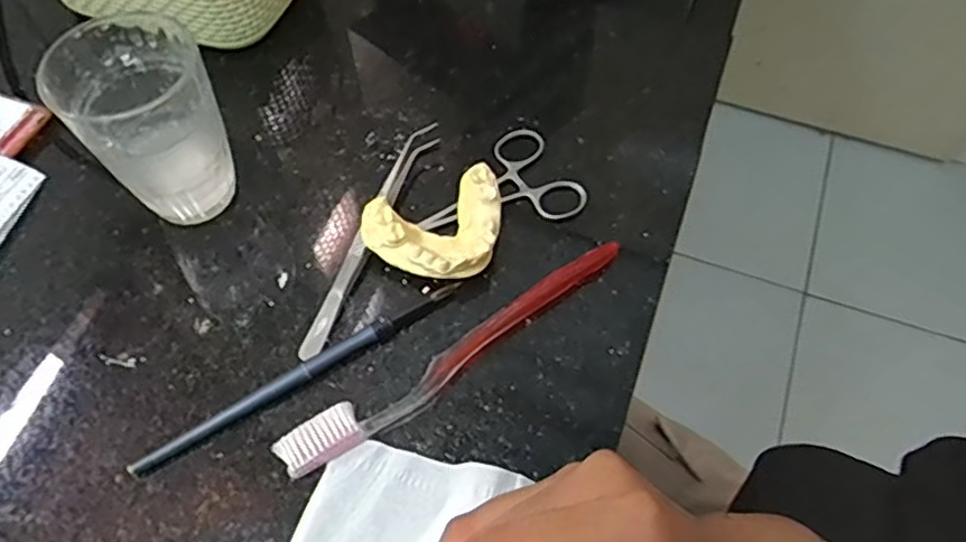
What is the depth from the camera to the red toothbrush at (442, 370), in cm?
33.2
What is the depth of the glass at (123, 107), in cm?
34.9
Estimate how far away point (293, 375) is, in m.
0.324
